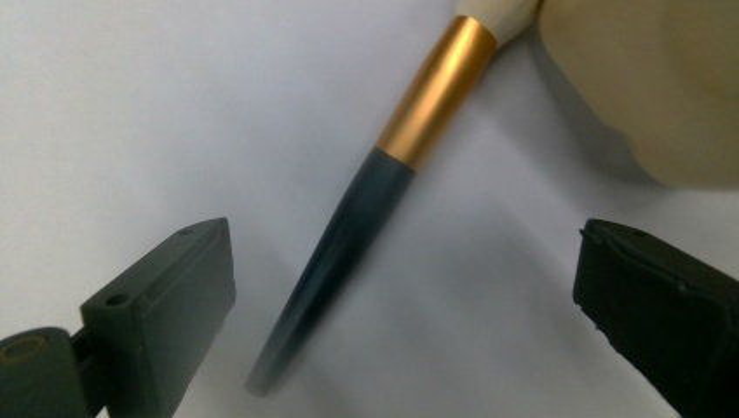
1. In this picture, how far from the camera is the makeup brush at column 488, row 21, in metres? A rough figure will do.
0.11 meters
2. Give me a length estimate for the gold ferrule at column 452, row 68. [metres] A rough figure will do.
0.04 meters
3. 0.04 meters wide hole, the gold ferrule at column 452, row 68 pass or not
yes
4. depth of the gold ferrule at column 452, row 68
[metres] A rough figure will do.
0.11 meters
